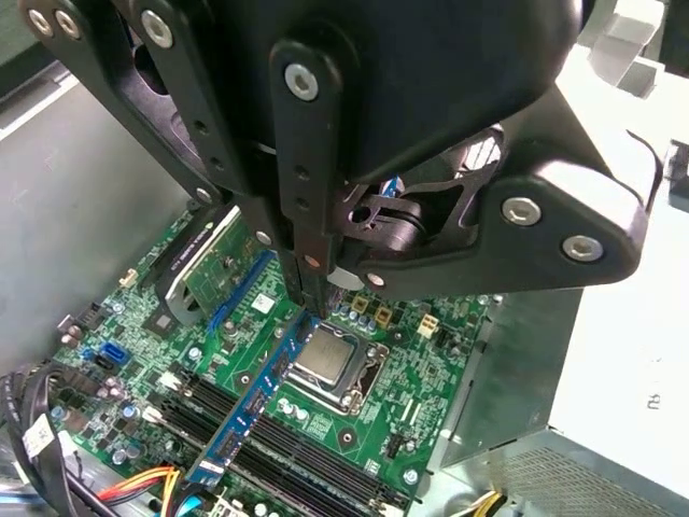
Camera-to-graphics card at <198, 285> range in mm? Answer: 247
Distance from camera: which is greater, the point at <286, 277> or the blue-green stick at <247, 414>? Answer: blue-green stick at <247, 414>
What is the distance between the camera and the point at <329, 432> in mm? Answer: 262
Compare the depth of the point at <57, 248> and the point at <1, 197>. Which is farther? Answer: point at <57, 248>
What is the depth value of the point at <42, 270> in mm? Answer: 249
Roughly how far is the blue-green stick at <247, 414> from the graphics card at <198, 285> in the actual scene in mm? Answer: 95
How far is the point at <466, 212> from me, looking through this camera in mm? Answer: 98
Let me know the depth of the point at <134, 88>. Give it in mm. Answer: 98
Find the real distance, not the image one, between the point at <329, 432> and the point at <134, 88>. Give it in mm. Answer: 223
